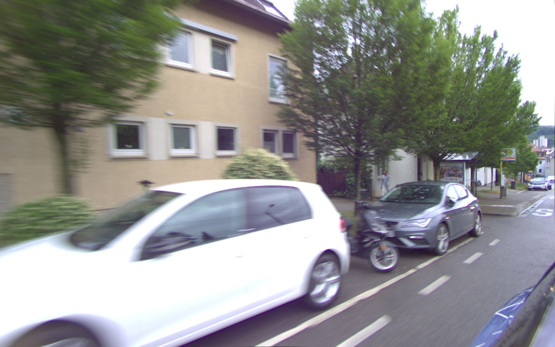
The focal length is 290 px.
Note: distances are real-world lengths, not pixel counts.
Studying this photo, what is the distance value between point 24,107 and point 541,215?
15807 millimetres

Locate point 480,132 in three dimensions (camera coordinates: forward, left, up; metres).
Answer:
(13.96, -10.05, 1.75)

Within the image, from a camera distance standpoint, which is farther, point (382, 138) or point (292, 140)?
point (292, 140)

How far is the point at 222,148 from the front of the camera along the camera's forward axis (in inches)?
461

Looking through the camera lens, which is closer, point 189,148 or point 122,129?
point 189,148

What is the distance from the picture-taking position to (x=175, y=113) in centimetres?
879

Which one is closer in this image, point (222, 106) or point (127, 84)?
point (127, 84)

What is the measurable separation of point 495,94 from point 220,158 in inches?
478

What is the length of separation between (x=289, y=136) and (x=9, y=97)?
10.8 metres

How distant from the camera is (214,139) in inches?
443

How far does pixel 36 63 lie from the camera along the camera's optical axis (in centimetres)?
317

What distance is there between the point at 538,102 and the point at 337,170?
46.7 ft

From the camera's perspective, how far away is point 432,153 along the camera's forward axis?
49.4ft

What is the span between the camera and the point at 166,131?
8.61m

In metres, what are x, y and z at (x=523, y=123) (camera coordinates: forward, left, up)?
(17.82, -15.52, 2.78)

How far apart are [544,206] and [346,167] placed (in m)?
10.2

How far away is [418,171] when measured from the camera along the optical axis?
860 inches

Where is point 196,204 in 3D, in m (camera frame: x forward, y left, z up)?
(3.80, 1.02, -0.44)

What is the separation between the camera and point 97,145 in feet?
24.3

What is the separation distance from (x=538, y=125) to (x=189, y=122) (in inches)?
867

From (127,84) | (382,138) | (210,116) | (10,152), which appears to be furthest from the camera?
(210,116)

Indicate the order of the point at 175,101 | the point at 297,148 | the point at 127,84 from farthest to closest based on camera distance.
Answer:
the point at 297,148 > the point at 175,101 > the point at 127,84

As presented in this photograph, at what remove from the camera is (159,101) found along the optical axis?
8.44m
